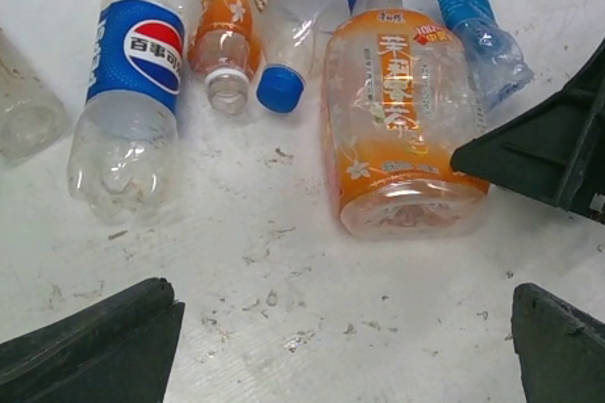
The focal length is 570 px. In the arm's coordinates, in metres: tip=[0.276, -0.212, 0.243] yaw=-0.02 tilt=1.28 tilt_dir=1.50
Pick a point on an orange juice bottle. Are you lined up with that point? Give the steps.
Orange juice bottle: pixel (400, 109)
Where the gripper would land if lowered vertically: (294, 392)
Offset right in the picture: about 0.055 m
Offset up in the picture: about 0.167 m
Picture right, in the arm's axes = (cos(yaw), sin(yaw)) = (cos(-0.02), sin(-0.02)) = (1.000, -0.020)
Picture up, in the arm's axes = (-sin(yaw), cos(yaw)) = (0.020, 1.000)
Move = offset right * picture right + offset up * picture up = 0.055 * (1.000, -0.020) + 0.167 * (0.020, 1.000) = (0.058, 0.166) m
Goal = tip + move = (0.276, -0.212) + (0.058, 0.166) = (0.334, -0.046) m
Distance to move = sqrt(0.058^2 + 0.166^2) = 0.176 m
Lined up (within 0.02 m)? 0.176 >= 0.02, so no
